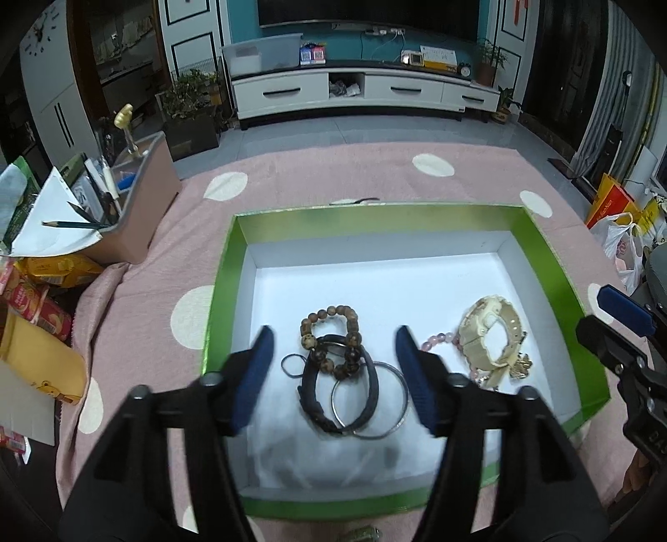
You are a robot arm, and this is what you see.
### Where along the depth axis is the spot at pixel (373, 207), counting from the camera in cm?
Around 19.6 centimeters

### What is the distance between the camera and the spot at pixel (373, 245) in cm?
Around 23.1 centimeters

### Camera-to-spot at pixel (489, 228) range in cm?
Around 22.2 centimeters

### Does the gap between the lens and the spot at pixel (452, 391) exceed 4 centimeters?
Yes

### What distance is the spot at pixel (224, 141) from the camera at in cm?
Around 141.9 centimeters

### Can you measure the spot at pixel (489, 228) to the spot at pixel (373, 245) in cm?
Around 12.3 centimeters

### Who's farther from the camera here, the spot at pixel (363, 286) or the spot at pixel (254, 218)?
The spot at pixel (363, 286)

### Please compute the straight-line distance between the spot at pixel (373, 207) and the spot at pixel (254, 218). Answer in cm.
Around 9.4 centimeters

